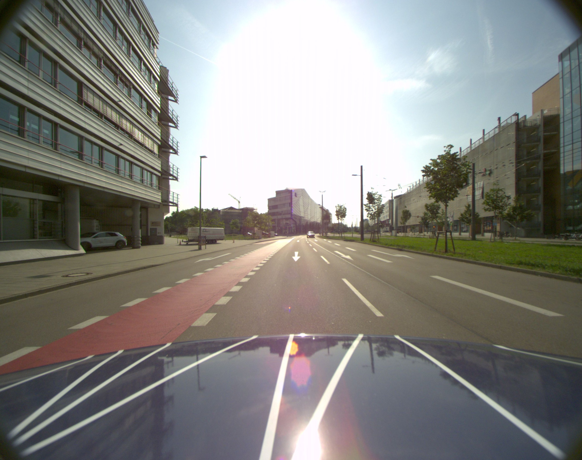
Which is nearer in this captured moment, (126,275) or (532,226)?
(126,275)

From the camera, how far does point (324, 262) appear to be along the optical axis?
416 inches

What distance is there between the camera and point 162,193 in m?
24.4

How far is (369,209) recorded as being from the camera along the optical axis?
912 inches

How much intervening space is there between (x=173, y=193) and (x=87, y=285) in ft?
65.3

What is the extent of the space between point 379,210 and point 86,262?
79.7 feet

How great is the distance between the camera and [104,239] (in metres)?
16.6

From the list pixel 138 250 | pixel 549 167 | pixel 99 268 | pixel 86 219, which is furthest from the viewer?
pixel 549 167

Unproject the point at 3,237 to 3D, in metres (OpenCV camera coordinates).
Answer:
(-13.44, 0.23, 9.50)

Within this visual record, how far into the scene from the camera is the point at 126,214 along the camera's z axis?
74.4 feet

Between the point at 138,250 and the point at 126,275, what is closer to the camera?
the point at 126,275

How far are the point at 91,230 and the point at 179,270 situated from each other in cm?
1638

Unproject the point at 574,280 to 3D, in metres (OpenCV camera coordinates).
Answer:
(7.82, 1.34, 5.65)

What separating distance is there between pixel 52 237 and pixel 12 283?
704 centimetres

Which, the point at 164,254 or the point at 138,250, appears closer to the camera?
the point at 164,254

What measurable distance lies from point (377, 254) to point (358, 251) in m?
2.36

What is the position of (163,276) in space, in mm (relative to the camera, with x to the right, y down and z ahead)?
(-5053, 1745, 8011)

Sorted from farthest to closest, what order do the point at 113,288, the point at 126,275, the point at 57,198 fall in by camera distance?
the point at 57,198, the point at 126,275, the point at 113,288

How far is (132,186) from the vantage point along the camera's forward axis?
16640 mm

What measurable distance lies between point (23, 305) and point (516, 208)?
4859cm

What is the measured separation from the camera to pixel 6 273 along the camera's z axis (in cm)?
812

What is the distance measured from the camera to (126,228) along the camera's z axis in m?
22.7

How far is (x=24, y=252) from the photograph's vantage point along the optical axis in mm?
9928
